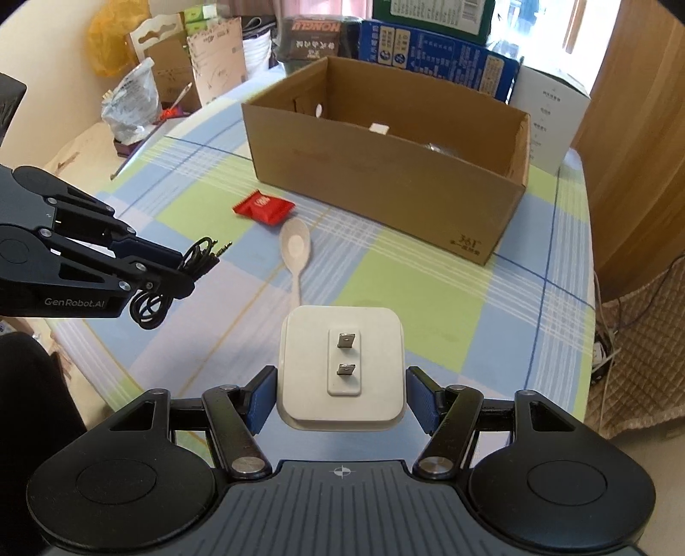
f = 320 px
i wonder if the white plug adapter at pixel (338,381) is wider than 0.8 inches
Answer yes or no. Yes.
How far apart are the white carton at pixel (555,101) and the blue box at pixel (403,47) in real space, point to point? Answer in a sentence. The straight-line distance between the white carton at pixel (555,101) and the blue box at pixel (403,47) is 10.7 inches.
